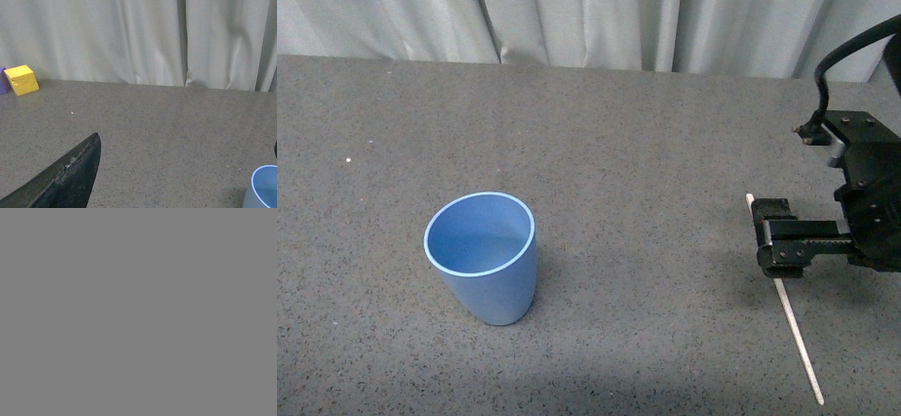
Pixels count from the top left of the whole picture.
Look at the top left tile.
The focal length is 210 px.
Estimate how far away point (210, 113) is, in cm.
58.5
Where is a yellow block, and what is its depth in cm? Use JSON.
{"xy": [21, 78], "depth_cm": 58.4}
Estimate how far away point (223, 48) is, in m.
0.624
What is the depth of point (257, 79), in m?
0.695
